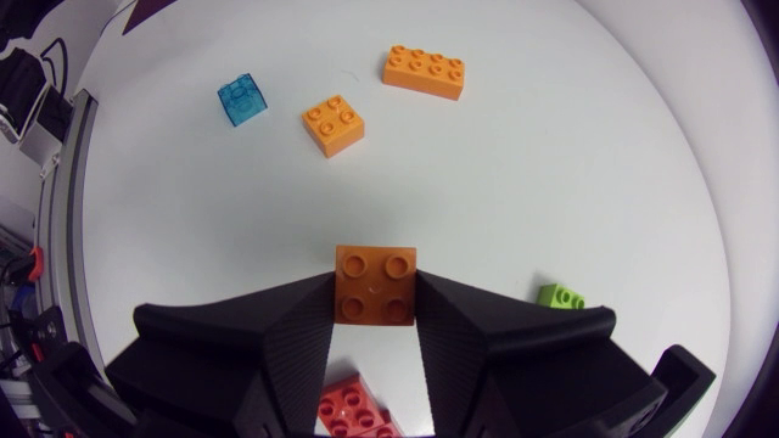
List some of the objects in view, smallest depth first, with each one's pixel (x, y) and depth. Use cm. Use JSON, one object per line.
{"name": "green toy brick", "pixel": [556, 296], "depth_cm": 14.6}
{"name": "blue translucent toy brick", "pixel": [241, 99], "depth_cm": 18.2}

